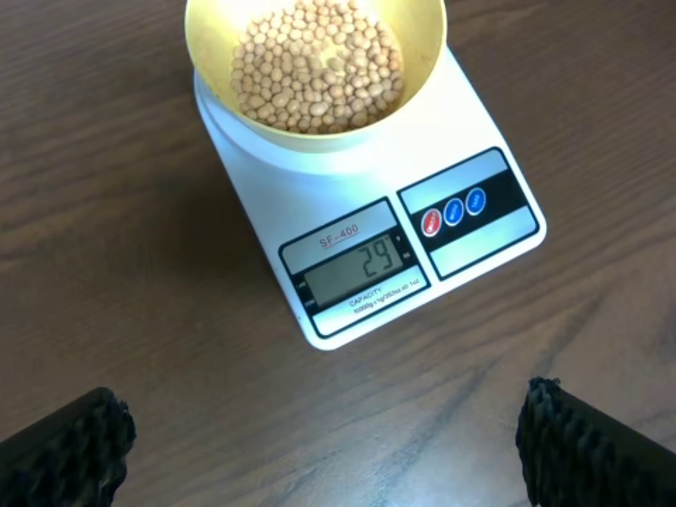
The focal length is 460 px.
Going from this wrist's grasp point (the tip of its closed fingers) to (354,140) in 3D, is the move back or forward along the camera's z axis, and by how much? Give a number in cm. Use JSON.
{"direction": "forward", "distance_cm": 11.3}

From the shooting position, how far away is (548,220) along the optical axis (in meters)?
0.281

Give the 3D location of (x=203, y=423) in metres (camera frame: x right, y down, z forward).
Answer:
(-0.072, 0.091, 0.243)

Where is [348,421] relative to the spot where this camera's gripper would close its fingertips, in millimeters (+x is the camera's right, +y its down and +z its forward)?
(9, 57, 152)

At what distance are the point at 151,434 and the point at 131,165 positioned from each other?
0.155 meters

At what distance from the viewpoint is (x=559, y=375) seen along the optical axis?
26.0 cm

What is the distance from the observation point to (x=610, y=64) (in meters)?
0.308

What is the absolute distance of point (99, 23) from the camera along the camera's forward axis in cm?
29.4

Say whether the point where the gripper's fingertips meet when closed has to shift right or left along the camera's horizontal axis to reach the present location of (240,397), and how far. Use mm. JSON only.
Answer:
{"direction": "left", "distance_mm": 50}

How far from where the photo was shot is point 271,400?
0.813 feet

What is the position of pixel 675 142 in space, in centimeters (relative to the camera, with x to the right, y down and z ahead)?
(21.8, -7.1, 29.8)

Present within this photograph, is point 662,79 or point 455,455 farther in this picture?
point 662,79

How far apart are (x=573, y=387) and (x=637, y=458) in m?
0.217

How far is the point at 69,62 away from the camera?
0.940 feet

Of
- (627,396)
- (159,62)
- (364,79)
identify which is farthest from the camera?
(159,62)

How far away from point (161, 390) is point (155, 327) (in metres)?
0.035

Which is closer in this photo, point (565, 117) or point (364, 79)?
point (364, 79)

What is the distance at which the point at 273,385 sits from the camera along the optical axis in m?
0.250

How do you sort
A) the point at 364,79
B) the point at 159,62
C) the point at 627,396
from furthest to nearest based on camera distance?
the point at 159,62 → the point at 627,396 → the point at 364,79

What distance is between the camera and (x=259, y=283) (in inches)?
10.30

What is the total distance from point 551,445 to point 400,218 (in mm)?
176

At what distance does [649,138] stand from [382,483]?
27.1cm

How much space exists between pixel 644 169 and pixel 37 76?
390 mm

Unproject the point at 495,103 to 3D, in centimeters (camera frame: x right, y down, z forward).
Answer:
(10.1, -9.7, 29.6)

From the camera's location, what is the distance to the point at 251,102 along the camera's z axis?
23.5 centimetres

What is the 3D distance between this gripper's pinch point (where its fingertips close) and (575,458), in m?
0.047
